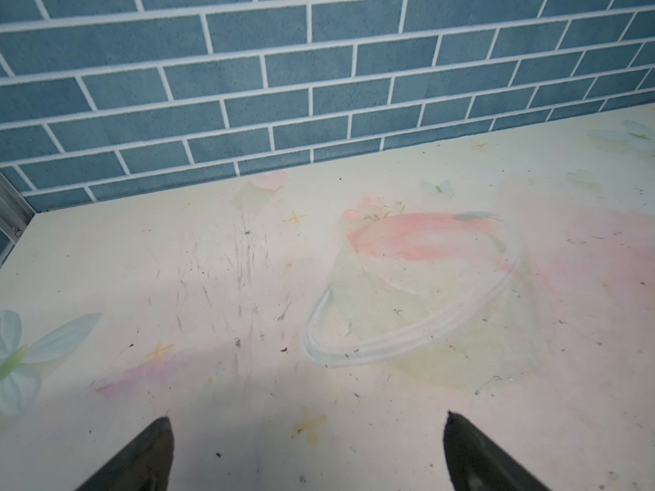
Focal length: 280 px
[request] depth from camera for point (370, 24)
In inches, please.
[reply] 15.5 inches.
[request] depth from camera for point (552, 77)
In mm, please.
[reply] 523 millimeters.
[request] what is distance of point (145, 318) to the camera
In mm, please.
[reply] 239 millimeters.
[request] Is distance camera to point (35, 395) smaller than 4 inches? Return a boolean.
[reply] False
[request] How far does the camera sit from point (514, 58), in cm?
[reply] 48.0 centimeters.
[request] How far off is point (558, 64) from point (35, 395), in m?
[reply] 0.785 meters.
